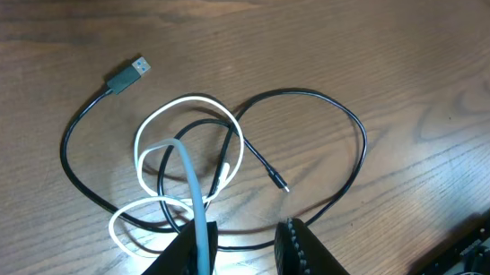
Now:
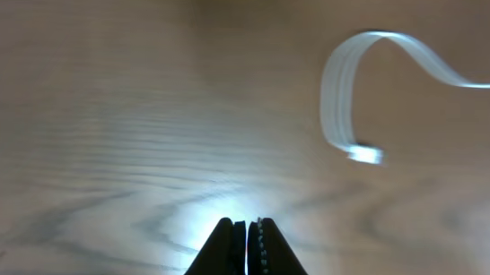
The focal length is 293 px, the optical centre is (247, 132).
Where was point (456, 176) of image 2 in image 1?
[332, 149]
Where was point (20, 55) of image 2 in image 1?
out of view
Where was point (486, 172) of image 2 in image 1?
[353, 136]
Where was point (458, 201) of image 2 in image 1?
[342, 168]
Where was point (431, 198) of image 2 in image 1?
[319, 175]
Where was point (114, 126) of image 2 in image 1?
out of view
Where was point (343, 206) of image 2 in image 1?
[248, 215]
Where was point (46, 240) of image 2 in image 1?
out of view
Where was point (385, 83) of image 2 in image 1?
[239, 96]
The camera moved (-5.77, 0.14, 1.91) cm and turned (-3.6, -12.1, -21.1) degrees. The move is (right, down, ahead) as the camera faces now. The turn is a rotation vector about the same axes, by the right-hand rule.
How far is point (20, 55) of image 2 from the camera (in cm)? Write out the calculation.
Same point in image 1: out of view, so can't triangulate
Depth ≈ 22.4 cm
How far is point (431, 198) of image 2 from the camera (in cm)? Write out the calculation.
Same point in image 1: (319, 175)
Lens distortion: small
With the camera's turn undone = (319, 175) rotated by (3.6, 12.1, 21.1) degrees = (368, 195)
Parallax in x = 368 − 431 = -63 px
Pixels from centre = 368 − 247 = 121 px
Depth = (focal length × move right − pixels from centre × move ahead) ÷ parallax = (293 × (-5.77) − 121 × 1.91) ÷ (-63) = (-1690.61 − 231.11) ÷ (-63) = -1921.72 ÷ (-63) = 30.5 cm
